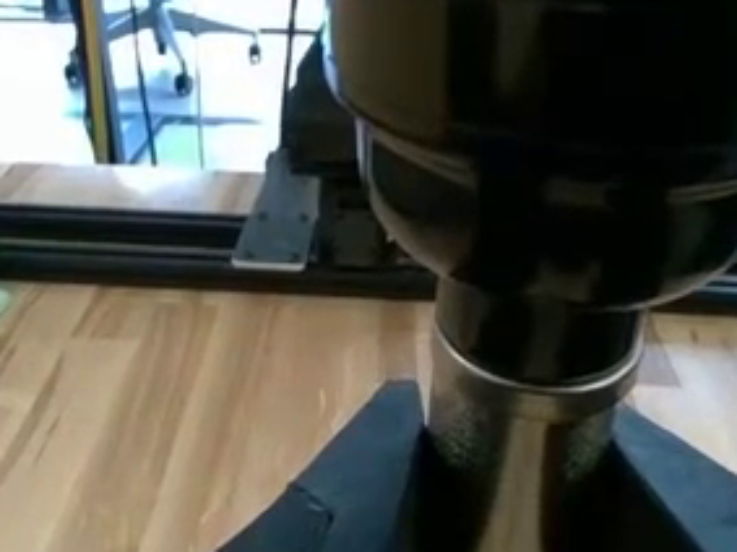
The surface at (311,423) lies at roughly 504 millimetres from the camera.
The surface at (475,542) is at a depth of 89 millimetres.
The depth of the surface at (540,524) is 87 millimetres.
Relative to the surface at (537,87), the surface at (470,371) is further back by 21 millimetres.
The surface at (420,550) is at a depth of 92 millimetres.
